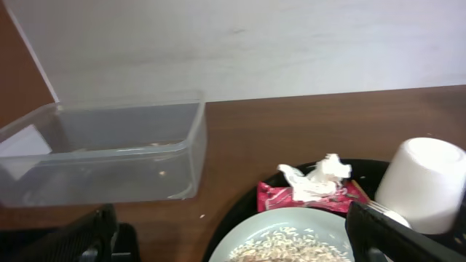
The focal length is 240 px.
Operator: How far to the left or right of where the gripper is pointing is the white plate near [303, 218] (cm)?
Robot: 8.1 cm to the right
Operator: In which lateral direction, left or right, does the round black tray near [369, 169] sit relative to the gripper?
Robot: right
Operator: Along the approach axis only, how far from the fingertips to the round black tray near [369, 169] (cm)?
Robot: 20.4 cm
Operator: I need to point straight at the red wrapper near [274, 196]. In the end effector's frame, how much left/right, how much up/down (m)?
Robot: 0.052 m to the right / 0.136 m down
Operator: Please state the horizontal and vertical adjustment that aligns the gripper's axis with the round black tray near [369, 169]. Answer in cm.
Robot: 19.2 cm to the right / 12.3 cm down
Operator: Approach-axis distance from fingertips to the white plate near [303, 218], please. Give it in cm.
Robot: 12.9 cm
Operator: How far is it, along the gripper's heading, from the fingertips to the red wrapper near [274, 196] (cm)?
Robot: 16.4 cm
